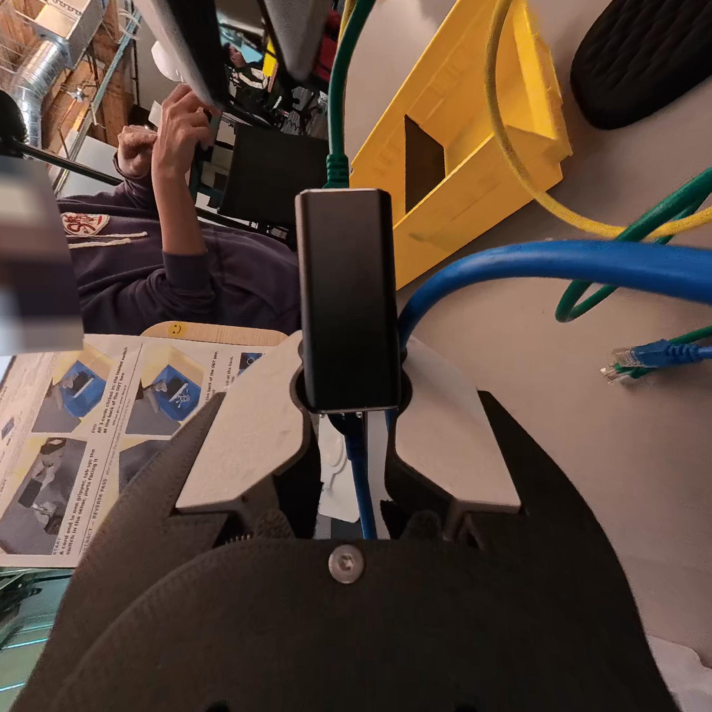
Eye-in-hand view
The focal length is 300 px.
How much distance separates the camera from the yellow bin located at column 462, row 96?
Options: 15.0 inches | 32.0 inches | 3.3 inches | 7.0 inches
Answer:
15.0 inches
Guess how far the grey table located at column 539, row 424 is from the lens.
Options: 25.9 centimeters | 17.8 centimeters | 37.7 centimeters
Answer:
25.9 centimeters
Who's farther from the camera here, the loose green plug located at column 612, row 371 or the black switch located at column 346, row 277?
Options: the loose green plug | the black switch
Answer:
the loose green plug
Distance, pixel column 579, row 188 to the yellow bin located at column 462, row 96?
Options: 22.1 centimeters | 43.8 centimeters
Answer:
22.1 centimeters
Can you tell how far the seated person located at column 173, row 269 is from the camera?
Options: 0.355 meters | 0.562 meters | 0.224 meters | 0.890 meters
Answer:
0.562 meters
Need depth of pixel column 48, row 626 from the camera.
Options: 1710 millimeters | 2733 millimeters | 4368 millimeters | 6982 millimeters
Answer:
4368 millimeters
